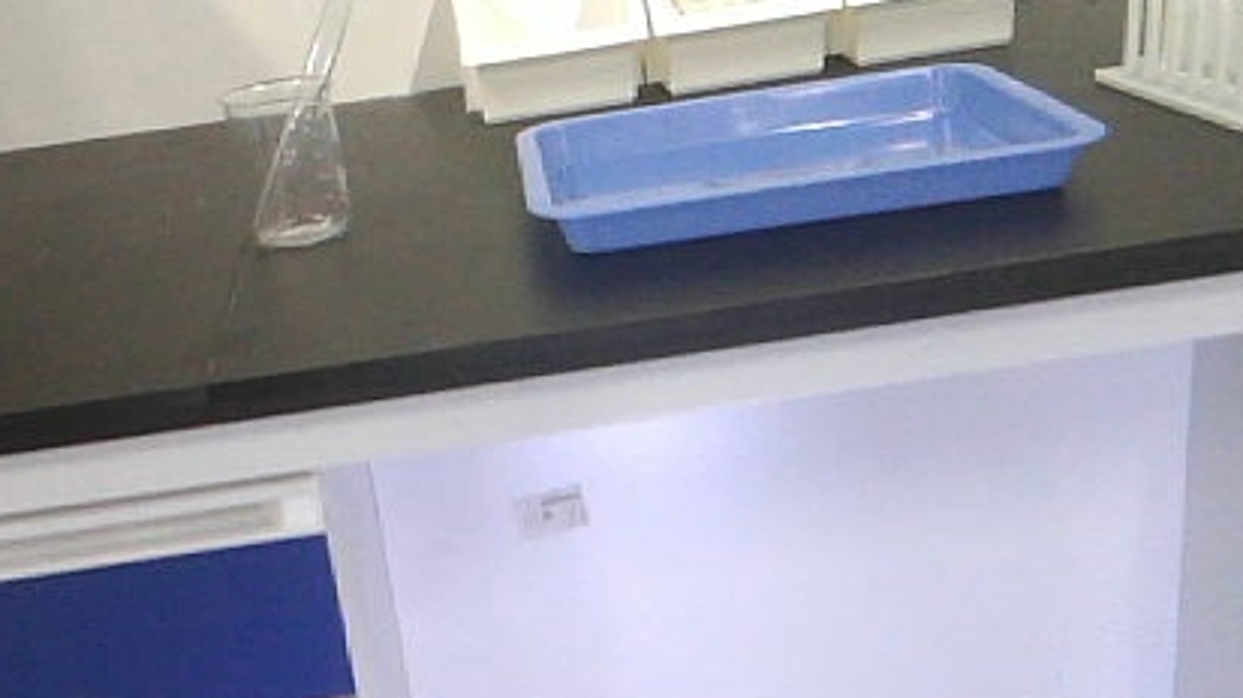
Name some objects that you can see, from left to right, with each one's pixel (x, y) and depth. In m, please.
- glass beaker: [287, 133]; 0.936 m
- blue plastic tray: [874, 142]; 1.021 m

